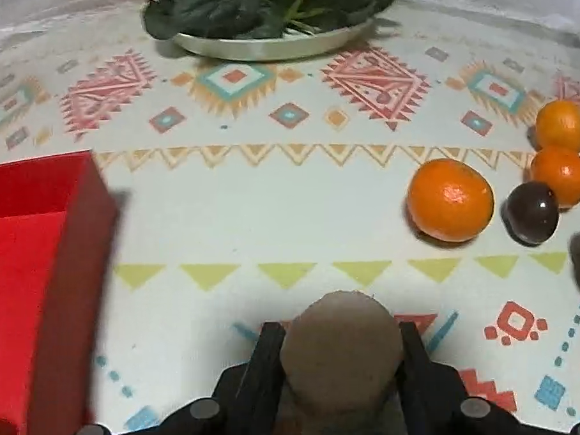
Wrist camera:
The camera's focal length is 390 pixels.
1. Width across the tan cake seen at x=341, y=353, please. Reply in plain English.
The physical width of the tan cake seen at x=341, y=353 comes out to 0.04 m.
